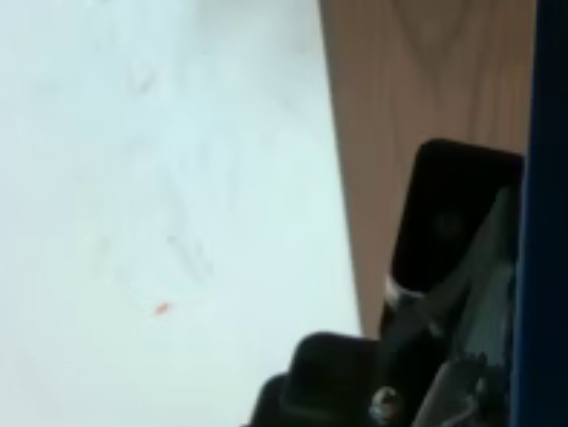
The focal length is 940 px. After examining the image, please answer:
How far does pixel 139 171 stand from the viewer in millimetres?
601

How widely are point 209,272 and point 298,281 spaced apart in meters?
0.10

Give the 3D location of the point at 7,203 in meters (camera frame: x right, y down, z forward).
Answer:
(-0.141, -0.008, 0.552)

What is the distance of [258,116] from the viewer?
647 millimetres

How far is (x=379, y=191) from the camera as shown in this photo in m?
0.72

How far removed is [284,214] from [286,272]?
56 mm

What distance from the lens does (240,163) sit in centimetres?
66.0

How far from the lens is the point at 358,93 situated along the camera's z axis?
2.177ft

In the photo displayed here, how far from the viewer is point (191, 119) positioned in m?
0.61

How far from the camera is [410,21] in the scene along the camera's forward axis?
57.0 centimetres

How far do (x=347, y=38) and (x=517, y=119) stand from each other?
14.4 centimetres

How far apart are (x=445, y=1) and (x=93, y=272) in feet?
0.89

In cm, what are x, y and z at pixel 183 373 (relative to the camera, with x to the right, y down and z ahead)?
(-6.6, 11.3, 73.1)

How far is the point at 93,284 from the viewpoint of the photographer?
626 millimetres

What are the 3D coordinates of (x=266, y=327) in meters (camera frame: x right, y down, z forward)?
(-0.009, 0.088, 0.773)

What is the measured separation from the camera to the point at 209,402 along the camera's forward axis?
2.529ft
